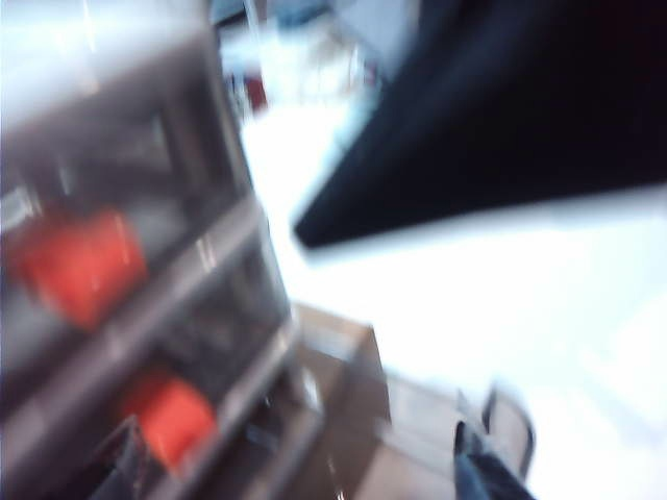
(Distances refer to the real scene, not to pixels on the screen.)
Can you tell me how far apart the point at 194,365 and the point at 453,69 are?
0.352ft

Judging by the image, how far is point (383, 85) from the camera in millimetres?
109

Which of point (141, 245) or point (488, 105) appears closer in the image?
point (488, 105)

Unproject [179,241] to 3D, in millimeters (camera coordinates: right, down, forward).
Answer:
(-44, -3, 129)

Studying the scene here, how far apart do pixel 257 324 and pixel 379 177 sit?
3.01 inches

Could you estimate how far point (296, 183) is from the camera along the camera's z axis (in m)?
0.55

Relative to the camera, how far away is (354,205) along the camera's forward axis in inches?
4.42

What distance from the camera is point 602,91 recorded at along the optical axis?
98mm

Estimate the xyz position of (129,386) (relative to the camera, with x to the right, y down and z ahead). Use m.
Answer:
(-0.057, 0.036, 0.127)

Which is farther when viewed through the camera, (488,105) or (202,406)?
(202,406)

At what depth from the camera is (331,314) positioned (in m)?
0.25

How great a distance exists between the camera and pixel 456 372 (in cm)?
31.7

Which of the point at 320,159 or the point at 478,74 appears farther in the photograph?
the point at 320,159

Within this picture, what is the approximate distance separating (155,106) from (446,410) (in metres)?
0.25

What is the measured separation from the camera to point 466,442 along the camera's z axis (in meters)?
0.09

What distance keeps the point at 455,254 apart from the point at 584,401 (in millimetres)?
156

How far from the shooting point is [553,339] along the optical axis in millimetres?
324
